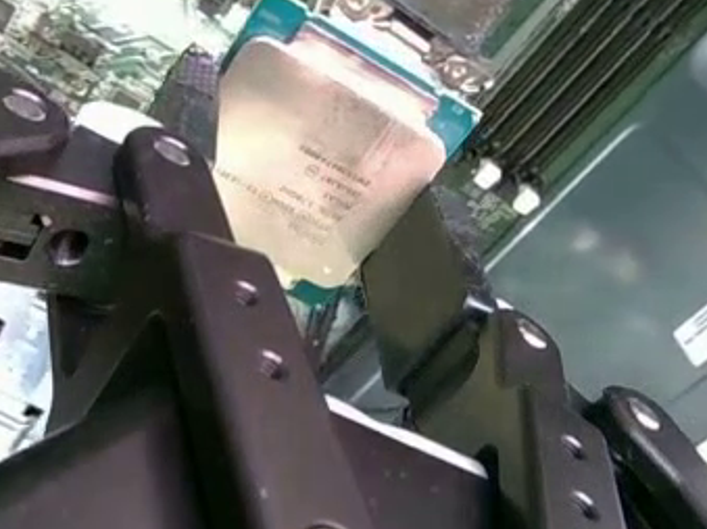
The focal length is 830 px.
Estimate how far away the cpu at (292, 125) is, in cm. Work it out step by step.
Real size ≈ 4.2 cm
Endpoints: (223, 69), (401, 214)
Size in pixels = √((401 − 223)² + (214 − 69)²) = 230 px
Depth = focal length × real size / size in pixels = 830 × 4.2 / 230 = 15.2 cm
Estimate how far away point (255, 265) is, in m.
0.092
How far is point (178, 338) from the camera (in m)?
0.081
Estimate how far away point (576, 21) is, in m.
0.299
